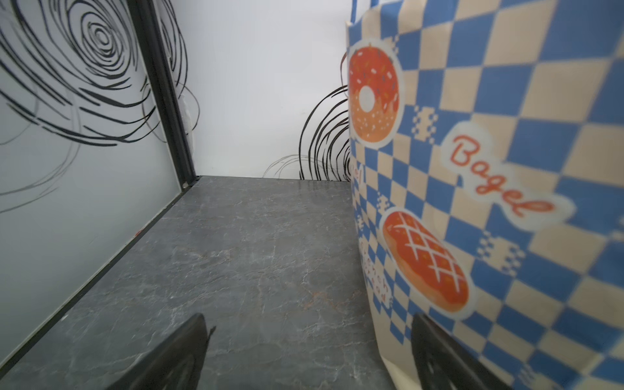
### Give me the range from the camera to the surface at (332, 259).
roughly 297 mm

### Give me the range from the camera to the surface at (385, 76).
roughly 98 mm

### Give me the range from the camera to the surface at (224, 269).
roughly 279 mm

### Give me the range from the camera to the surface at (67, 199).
roughly 285 mm

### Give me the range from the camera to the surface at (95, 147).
roughly 322 mm

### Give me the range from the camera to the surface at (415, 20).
roughly 79 mm

